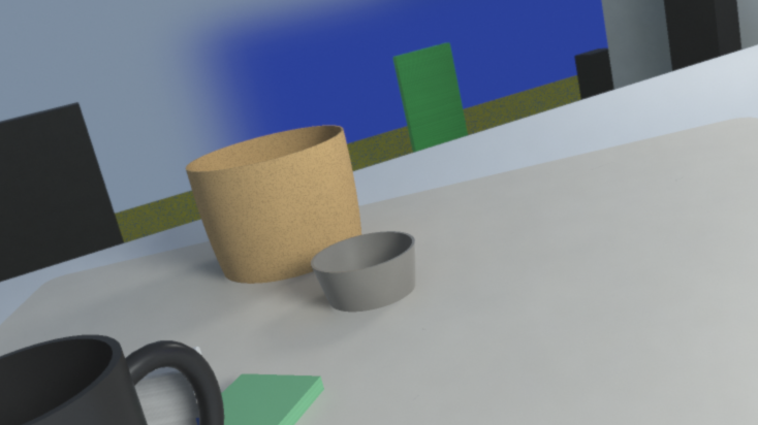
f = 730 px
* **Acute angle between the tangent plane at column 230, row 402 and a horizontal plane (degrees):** 0
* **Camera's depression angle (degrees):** 16
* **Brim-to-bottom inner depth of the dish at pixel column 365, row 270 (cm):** 2.6
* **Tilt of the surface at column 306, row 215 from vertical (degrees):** 3
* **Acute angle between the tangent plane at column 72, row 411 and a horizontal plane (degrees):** 89
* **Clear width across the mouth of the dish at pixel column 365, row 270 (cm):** 6.6
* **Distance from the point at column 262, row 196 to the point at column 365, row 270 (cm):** 11.8
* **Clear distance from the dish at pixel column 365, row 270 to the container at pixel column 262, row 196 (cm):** 3.9
